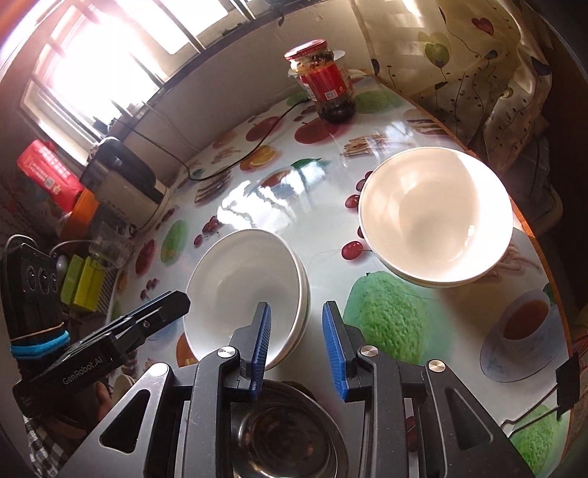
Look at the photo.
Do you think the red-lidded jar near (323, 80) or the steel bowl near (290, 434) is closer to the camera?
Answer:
the steel bowl
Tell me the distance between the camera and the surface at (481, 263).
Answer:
97mm
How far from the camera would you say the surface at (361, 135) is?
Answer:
275mm
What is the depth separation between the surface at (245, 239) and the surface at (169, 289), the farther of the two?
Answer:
141mm
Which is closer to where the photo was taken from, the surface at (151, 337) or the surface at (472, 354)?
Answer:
the surface at (472, 354)
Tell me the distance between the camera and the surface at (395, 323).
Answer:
159mm
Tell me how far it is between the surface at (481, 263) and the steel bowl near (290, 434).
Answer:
196mm
